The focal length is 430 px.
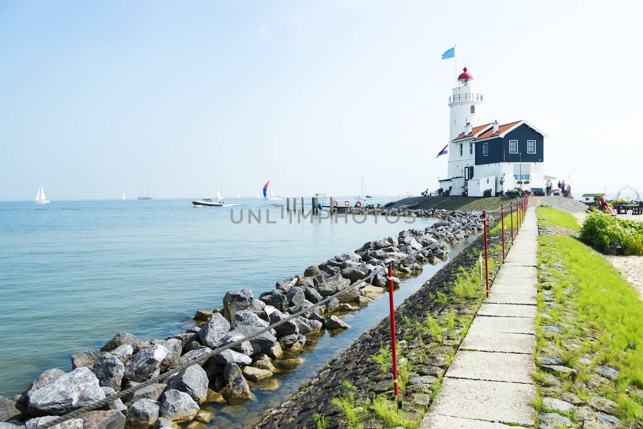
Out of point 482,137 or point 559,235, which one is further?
point 482,137

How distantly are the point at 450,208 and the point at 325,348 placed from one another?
44015mm

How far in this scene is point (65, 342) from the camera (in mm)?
10375

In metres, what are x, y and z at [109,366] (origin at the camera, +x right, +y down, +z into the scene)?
(-3.57, 2.55, 7.17)

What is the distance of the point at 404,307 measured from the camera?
10.3m

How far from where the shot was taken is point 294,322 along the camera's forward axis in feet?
30.9

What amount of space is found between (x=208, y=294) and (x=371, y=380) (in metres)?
10.6

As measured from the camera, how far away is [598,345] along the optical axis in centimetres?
555

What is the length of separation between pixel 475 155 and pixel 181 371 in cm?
5024

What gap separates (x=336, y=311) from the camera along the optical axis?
1177 cm

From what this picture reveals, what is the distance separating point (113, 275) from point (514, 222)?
64.2 feet

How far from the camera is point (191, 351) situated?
820 centimetres

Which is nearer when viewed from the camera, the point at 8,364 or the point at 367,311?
the point at 8,364

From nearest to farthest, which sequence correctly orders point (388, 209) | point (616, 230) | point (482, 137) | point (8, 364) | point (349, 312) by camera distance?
1. point (8, 364)
2. point (349, 312)
3. point (616, 230)
4. point (482, 137)
5. point (388, 209)

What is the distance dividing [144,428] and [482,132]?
51.6 metres

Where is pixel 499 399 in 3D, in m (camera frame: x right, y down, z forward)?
(1.76, 1.83, 4.23)

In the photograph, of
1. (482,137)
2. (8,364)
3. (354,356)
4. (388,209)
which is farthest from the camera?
(388,209)

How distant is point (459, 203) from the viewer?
49844 millimetres

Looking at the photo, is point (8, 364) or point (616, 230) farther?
point (616, 230)

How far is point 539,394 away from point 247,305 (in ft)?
26.3

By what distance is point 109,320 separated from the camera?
12.0 m

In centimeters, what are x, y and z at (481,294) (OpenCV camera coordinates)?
(313, 156, 835)

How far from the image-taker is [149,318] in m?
12.1
